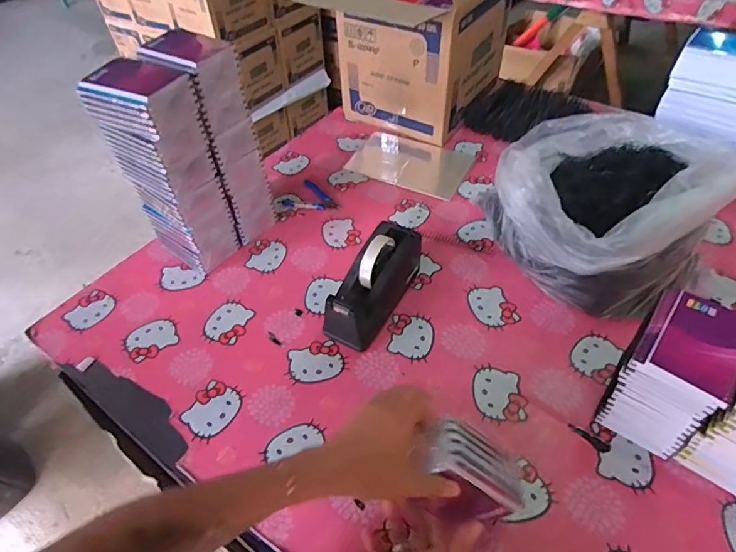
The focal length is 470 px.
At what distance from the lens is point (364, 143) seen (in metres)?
1.172

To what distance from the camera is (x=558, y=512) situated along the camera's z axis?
1.866ft

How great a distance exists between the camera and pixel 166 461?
617mm

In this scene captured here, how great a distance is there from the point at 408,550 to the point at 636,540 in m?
0.267

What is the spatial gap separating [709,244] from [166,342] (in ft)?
3.210

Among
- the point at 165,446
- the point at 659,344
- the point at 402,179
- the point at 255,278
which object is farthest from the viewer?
the point at 402,179

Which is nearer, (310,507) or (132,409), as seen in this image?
(310,507)

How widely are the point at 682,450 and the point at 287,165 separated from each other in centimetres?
87.9

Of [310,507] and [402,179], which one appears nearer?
[310,507]

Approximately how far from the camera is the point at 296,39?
7.650 ft

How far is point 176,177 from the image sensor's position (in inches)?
27.60

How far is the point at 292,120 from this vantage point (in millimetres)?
2572

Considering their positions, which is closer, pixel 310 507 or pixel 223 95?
pixel 310 507

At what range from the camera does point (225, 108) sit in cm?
74.2

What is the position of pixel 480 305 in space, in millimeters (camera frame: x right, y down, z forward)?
(186, 49, 785)

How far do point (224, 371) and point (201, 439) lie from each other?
0.108 meters

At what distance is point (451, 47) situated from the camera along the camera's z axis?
936 mm

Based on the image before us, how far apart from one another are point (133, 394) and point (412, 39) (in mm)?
840

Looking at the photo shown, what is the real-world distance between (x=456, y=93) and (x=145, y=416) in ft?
2.939

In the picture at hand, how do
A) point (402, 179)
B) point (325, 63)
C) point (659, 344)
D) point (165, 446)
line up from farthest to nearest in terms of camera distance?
point (325, 63), point (402, 179), point (165, 446), point (659, 344)

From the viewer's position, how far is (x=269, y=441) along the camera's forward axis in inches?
25.10

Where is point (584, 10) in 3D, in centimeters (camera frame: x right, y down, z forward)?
(90.3, -111.3, 197.8)

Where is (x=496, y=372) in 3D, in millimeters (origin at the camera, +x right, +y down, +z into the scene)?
(189, 144, 697)
